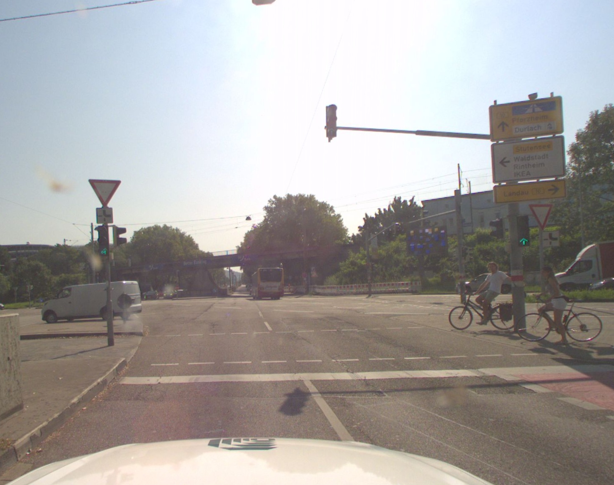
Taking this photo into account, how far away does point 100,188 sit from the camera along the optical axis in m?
10.3

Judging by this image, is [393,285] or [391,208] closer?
[393,285]

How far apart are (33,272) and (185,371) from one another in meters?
78.8

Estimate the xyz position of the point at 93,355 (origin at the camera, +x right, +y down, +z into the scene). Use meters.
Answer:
(-4.86, 2.52, 8.45)

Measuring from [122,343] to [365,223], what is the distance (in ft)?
221

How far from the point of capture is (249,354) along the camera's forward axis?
8.70 m

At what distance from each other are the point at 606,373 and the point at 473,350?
8.05 ft

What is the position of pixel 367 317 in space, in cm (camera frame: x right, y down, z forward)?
(240, 314, 1774)

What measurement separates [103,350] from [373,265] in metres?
34.9

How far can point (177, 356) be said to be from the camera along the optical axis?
8.27m

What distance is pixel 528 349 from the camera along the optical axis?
9.23 m

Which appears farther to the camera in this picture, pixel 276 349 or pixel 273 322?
pixel 273 322

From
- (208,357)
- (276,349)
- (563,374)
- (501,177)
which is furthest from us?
(501,177)

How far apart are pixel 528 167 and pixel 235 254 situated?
186 feet

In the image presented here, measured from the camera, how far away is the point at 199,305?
2858cm

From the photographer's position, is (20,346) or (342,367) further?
(342,367)

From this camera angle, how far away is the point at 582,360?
8.00 meters

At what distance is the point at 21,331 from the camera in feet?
13.4

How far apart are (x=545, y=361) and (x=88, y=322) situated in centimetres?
1617

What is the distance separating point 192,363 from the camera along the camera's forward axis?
7490 millimetres

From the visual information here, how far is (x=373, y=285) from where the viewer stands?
142 ft

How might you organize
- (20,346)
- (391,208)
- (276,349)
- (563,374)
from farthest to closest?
(391,208), (276,349), (563,374), (20,346)

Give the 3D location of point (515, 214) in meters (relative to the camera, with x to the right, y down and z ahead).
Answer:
(32.40, -3.98, 73.37)
